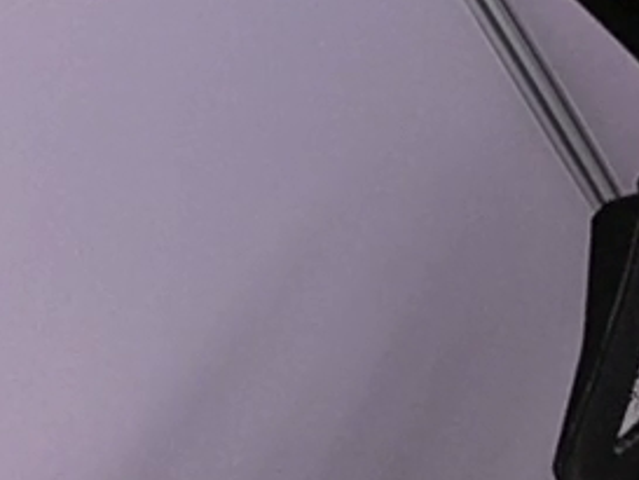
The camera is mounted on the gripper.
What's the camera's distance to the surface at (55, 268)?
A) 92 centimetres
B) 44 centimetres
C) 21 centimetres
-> B) 44 centimetres
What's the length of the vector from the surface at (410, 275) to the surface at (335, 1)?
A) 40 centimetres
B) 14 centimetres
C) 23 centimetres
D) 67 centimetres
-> C) 23 centimetres
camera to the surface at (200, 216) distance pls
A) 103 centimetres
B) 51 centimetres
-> B) 51 centimetres
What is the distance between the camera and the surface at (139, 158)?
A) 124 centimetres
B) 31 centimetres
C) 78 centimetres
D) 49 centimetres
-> D) 49 centimetres
